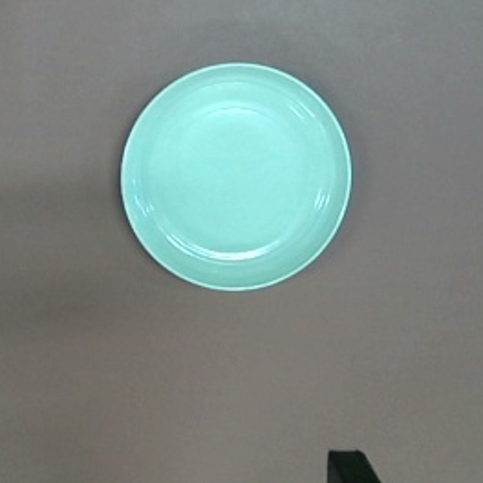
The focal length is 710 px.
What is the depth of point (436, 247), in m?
0.641
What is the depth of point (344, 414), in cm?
67.1
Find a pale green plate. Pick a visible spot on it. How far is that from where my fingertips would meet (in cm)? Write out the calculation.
Where the fingertips would meet: pixel (118, 465), depth ≈ 16.4 cm
Pale green plate: pixel (236, 169), depth ≈ 62.9 cm
Forward = object depth - fingertip depth = 62.9 - 16.4 = 46.5 cm
Right of the fingertips ≈ 7.4 cm
Down from the fingertips ≈ -9.4 cm
Distance = √(forward² + right² + down²) = √(46.5² + 7.4² + (-9.4)²) = 48.0 cm
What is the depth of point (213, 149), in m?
0.626
